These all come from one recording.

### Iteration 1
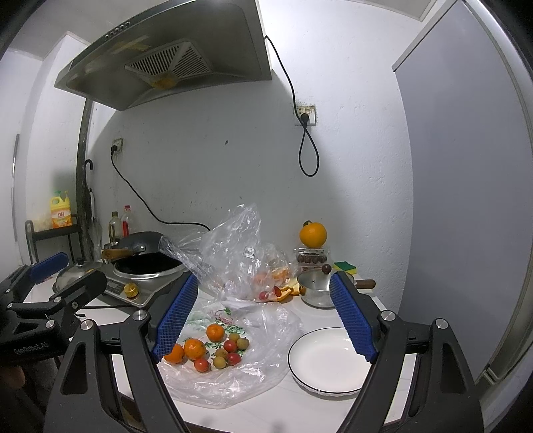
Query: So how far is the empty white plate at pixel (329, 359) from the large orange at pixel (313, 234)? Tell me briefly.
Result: The distance is about 17.1 inches.
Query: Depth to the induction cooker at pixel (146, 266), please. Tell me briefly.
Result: Maybe 22.3 inches.
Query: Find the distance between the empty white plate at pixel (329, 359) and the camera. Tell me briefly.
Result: It's about 11.9 inches away.
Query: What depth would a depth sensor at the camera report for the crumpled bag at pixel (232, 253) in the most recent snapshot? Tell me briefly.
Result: I'd say 22.2 inches.

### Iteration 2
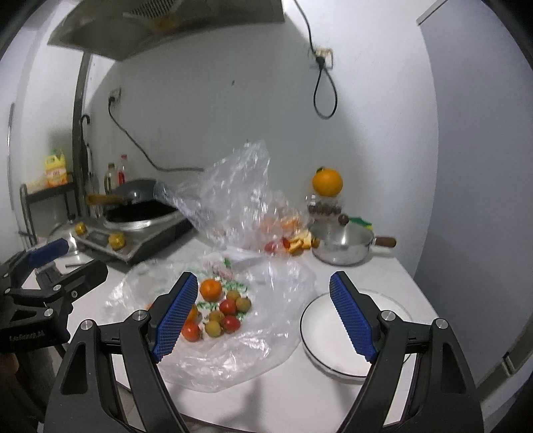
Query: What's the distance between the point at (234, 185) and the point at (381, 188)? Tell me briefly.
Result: My estimate is 21.8 inches.

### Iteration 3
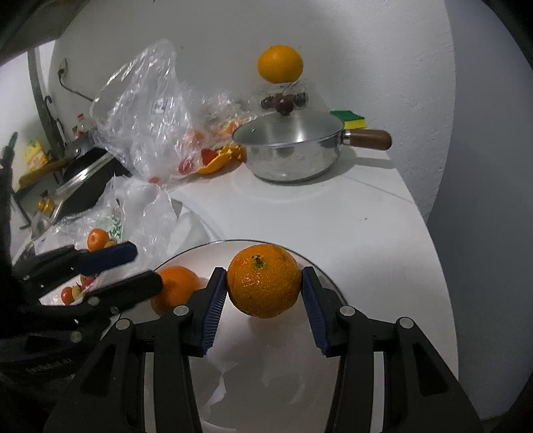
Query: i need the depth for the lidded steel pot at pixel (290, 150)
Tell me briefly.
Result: About 9.2 inches from the camera.
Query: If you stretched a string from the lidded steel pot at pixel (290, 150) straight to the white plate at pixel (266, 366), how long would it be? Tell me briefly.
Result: approx 8.6 inches
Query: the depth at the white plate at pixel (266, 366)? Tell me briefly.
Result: About 4.3 inches from the camera.
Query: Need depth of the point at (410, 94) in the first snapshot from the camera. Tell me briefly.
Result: 17.7 inches from the camera.
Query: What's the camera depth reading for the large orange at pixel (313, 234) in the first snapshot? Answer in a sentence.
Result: The large orange at pixel (313, 234) in the first snapshot sits about 26.7 inches away.
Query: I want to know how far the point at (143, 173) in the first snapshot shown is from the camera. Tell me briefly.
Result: 34.7 inches, roughly.
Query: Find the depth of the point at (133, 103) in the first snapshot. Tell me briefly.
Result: It's 32.9 inches away.
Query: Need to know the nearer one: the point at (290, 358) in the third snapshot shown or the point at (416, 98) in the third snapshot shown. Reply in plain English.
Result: Looks like the point at (290, 358) in the third snapshot shown.
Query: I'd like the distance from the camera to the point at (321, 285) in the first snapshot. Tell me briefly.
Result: About 22.4 inches.
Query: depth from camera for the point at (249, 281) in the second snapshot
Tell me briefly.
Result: Somewhere near 14.4 inches.
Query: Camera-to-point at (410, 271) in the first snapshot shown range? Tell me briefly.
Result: It's roughly 21.9 inches from the lens.
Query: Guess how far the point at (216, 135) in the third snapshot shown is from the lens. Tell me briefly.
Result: It's roughly 14.6 inches from the lens.
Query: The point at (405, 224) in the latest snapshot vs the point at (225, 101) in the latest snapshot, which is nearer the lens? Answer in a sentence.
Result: Pretty sure it's the point at (405, 224) in the latest snapshot.
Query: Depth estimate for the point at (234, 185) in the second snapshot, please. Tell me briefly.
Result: That's 18.8 inches.
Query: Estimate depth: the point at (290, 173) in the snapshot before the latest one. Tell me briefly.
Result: 28.5 inches, roughly.
